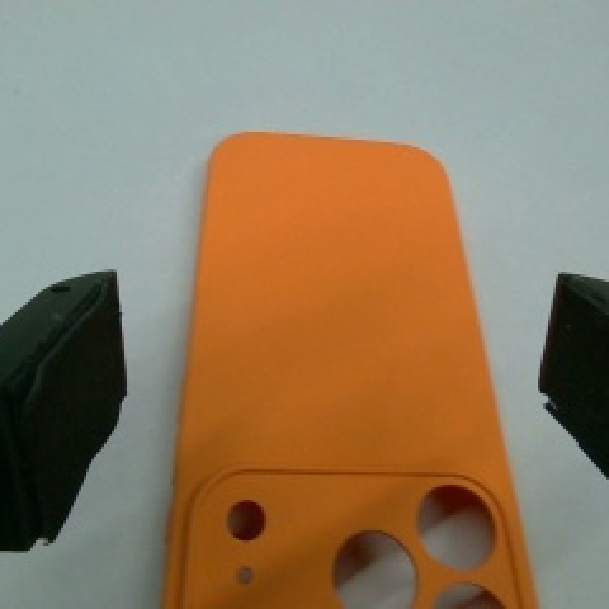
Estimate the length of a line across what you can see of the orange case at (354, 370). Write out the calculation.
Physical span ~ 7.4 cm
Endpoints: (186, 370), (488, 370)
Span in pixels = 488 - 186 = 302 px
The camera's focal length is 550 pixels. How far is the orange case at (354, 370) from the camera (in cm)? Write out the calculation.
Distance from the camera = focal length * physical span / span in pixels = 550 * 7.4 / 302 = 13.5 cm
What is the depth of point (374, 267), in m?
0.151
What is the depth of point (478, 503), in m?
0.122
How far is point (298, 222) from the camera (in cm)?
15.6
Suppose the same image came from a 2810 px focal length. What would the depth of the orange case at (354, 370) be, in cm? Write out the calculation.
Distance from the camera = focal length * physical span / span in pixels = 2810 * 7.4 / 302 = 68.9 cm
